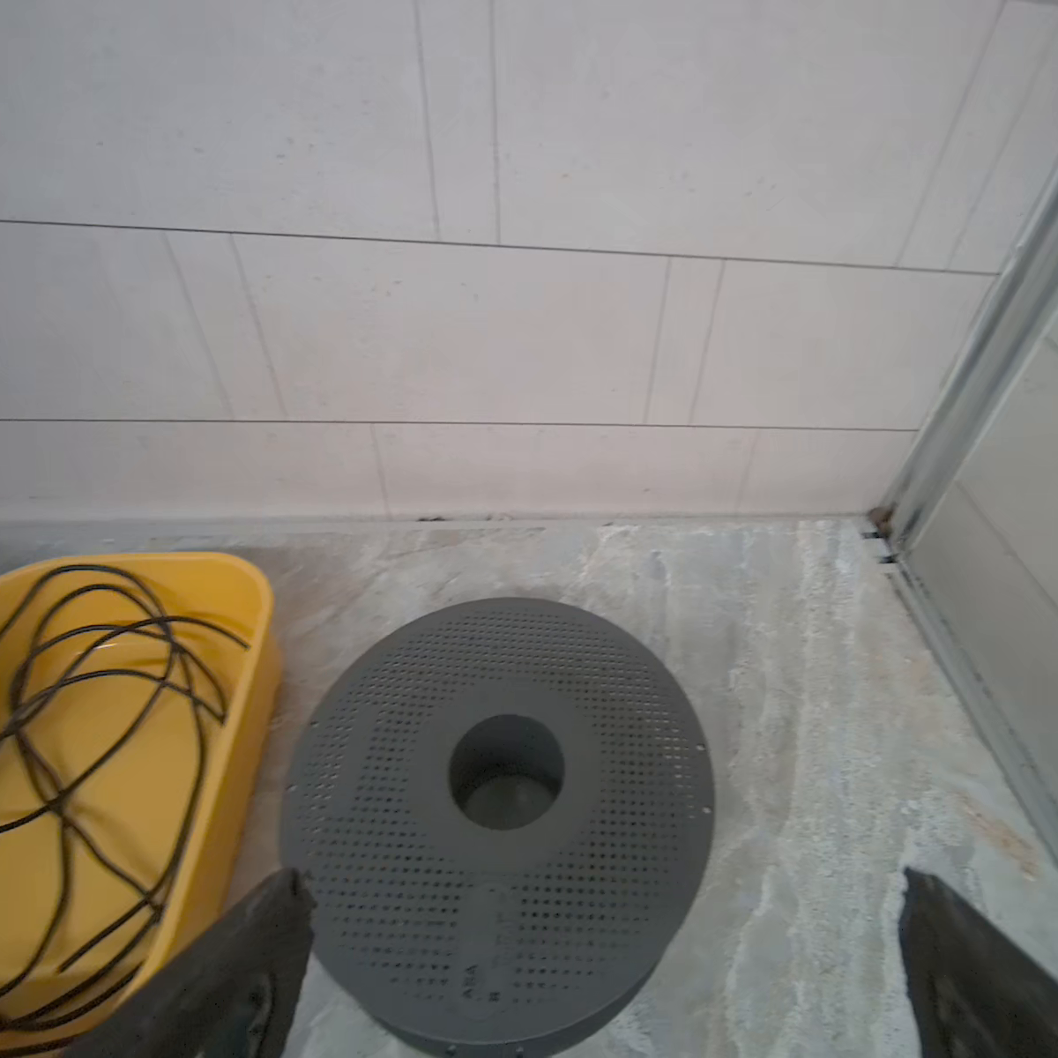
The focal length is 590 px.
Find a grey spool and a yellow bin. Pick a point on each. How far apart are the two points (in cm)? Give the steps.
Grey spool: at (525, 755), depth ~ 33.6 cm
Yellow bin: at (126, 806), depth ~ 31.8 cm
Gap in the image plane ~ 21.3 cm
Depth gap = 33.6 - 31.8 = 1.8 cm
Distance = sqrt(gap in the image plane**2 + depth gap**2) = sqrt(21.3**2 + 1.8**2) = 21.4 cm
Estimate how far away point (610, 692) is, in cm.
31.8
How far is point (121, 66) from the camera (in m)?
0.30
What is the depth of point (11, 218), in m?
0.34
